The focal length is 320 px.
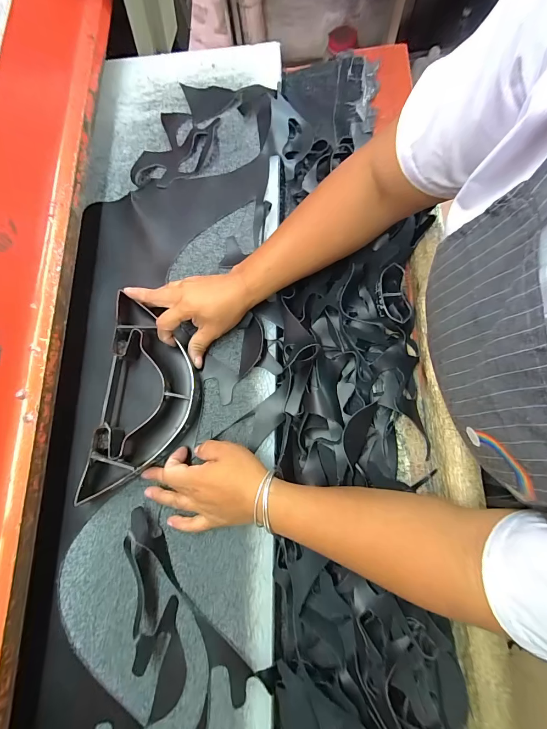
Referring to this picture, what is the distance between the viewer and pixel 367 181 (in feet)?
1.116

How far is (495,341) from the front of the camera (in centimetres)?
21.5

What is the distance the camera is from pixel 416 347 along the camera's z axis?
41.8cm

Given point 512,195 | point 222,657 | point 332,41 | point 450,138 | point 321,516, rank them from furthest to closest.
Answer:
point 332,41 → point 222,657 → point 321,516 → point 450,138 → point 512,195

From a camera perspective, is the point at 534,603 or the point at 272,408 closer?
the point at 534,603

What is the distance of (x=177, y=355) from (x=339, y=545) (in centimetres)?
28.8

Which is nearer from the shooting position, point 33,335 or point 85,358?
point 33,335

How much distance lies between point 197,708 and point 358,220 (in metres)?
0.565

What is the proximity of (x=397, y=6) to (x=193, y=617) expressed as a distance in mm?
2327

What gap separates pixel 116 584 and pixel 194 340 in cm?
30.4

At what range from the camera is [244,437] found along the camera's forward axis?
40.3 centimetres

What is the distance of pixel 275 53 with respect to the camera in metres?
0.541

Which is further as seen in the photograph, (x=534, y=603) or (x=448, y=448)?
(x=448, y=448)

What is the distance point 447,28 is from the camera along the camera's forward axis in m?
1.495

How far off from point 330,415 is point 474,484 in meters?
0.169

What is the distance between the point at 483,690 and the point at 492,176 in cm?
46.4

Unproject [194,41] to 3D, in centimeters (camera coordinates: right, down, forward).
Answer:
(-35.2, -143.2, 142.0)

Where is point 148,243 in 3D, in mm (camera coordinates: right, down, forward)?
(-192, -187, 493)

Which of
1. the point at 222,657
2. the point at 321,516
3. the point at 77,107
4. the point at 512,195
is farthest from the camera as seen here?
the point at 77,107

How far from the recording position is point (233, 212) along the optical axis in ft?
1.575

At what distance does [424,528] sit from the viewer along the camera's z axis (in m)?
0.289

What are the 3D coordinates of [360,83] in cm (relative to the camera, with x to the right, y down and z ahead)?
(14.5, -46.9, 53.5)

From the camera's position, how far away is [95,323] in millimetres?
505
